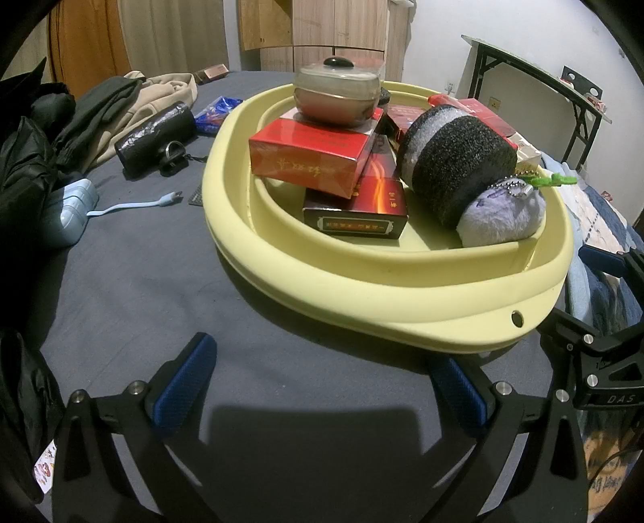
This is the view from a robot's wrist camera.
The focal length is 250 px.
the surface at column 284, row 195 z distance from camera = 135 mm
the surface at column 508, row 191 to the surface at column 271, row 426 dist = 150 mm
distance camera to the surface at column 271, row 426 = 83 mm
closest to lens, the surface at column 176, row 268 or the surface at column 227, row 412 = the surface at column 227, row 412
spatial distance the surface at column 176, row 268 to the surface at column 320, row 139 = 101 mm
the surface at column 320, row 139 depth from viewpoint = 97 mm
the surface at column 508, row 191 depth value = 90 mm
